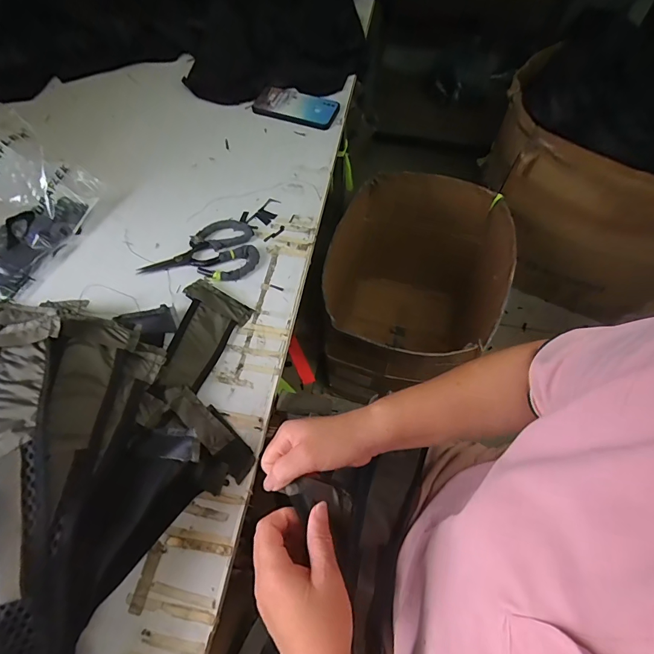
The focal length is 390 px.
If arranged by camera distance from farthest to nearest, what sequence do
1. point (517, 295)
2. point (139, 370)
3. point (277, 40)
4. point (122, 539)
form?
point (517, 295) → point (277, 40) → point (139, 370) → point (122, 539)

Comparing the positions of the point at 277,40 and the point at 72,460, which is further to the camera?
the point at 277,40

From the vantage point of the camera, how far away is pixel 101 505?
0.383 meters

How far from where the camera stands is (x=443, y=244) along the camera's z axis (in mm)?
1136

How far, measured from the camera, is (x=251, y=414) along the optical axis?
511 mm

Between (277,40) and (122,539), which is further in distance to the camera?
(277,40)

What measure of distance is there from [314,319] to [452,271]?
17.07 inches

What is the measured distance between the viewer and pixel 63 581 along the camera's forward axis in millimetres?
350

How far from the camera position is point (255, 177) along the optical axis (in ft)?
2.291

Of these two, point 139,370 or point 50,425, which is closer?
point 50,425

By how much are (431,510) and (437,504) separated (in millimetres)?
10

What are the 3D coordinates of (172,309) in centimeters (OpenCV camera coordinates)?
(-22.0, -2.4, 55.8)

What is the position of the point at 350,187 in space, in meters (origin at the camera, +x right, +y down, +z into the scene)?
(0.065, -0.382, 1.074)

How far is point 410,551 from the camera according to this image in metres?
0.453

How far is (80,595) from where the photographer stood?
14.08 inches

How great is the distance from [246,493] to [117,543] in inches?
5.47

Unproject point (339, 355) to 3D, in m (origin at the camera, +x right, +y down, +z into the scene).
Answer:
(0.030, 0.071, 0.969)

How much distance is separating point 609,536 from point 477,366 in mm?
196

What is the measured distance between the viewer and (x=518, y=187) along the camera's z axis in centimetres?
106.7

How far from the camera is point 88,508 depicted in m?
0.374

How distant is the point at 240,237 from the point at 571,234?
0.995 m

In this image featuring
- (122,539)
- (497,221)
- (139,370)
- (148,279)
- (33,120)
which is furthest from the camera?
(497,221)

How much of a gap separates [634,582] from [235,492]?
384mm
